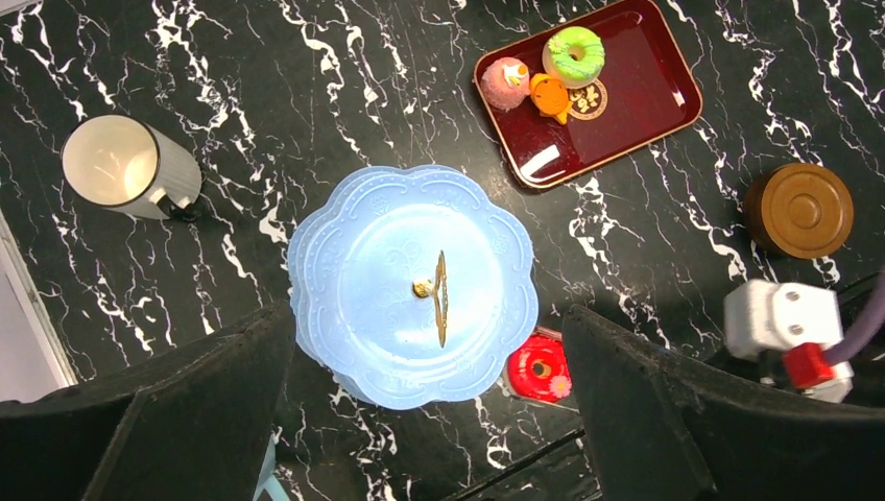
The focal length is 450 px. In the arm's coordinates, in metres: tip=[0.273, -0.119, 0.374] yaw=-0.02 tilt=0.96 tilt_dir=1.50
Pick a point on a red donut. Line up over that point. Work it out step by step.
Red donut: pixel (539, 378)
Where the gripper would land: (412, 299)
Gap right in the image ≈ 0.119 m
Gap up in the image ≈ -0.073 m
Image right, in the arm's axes = (cos(yaw), sin(yaw)) = (cos(-0.02), sin(-0.02)) = (1.000, -0.020)
Image up, in the arm's axes = (-sin(yaw), cos(yaw)) = (0.020, 1.000)
Move = gap right × image right + gap up × image up = 0.119 × (1.000, -0.020) + (-0.073) × (0.020, 1.000) = (0.118, -0.075) m
New position = tip + move = (0.273, -0.119) + (0.118, -0.075) = (0.391, -0.194) m
Distance to move = √(0.118² + (-0.075)²) = 0.140 m
Lined up to begin with (within 0.02 m)? 0.140 ≥ 0.02, so no
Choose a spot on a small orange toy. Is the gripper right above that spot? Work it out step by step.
Small orange toy: pixel (548, 94)
Where the gripper would land: (412, 299)
Gap right in the image ≈ 0.157 m
Gap up in the image ≈ 0.226 m
Image right, in the arm's axes = (cos(yaw), sin(yaw)) = (cos(-0.02), sin(-0.02)) = (1.000, -0.020)
Image up, in the arm's axes = (-sin(yaw), cos(yaw)) = (0.020, 1.000)
Move = gap right × image right + gap up × image up = 0.157 × (1.000, -0.020) + 0.226 × (0.020, 1.000) = (0.162, 0.223) m
New position = tip + move = (0.273, -0.119) + (0.162, 0.223) = (0.435, 0.104) m
Distance to move = √(0.162² + 0.223²) = 0.276 m
Lined up (within 0.02 m)? 0.276 ≥ 0.02, so no
